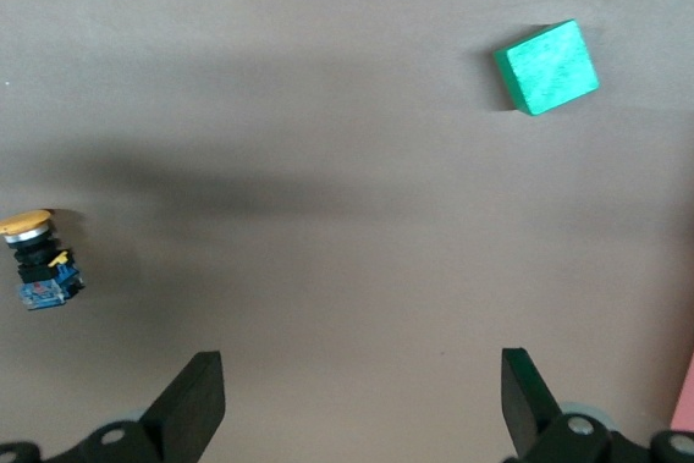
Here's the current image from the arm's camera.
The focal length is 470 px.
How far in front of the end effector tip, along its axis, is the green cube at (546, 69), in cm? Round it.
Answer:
16
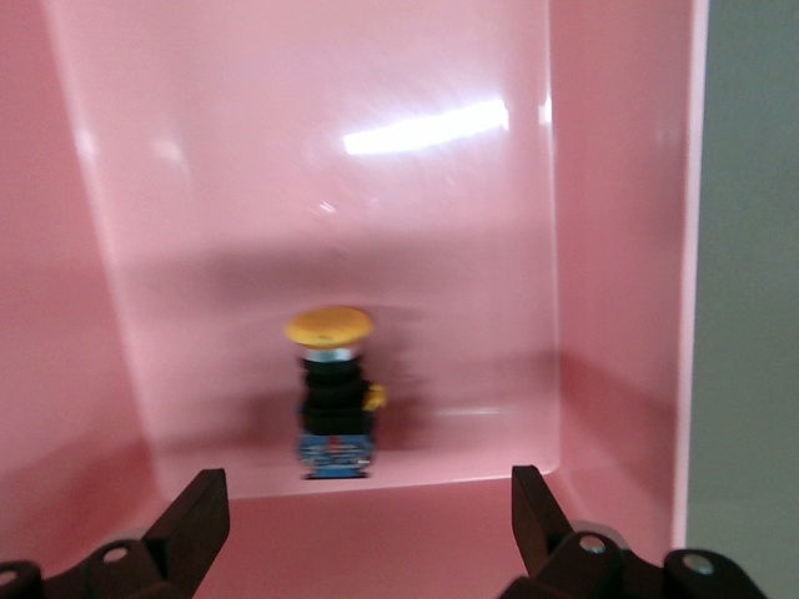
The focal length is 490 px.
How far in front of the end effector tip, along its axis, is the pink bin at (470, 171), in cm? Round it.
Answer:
8
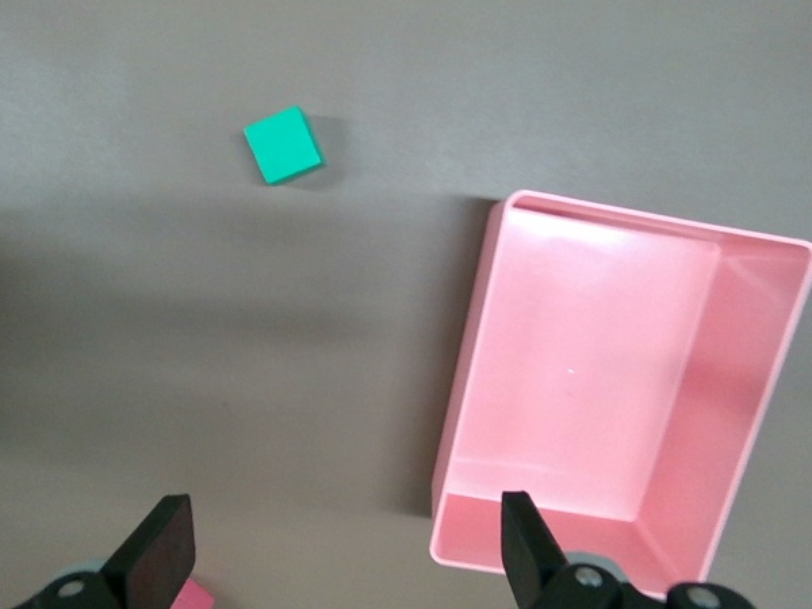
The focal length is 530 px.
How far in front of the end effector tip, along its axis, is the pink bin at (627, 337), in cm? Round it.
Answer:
34
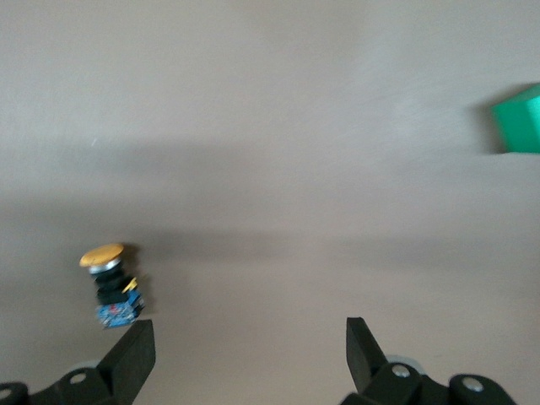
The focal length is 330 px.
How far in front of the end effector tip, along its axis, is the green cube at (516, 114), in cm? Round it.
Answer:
12
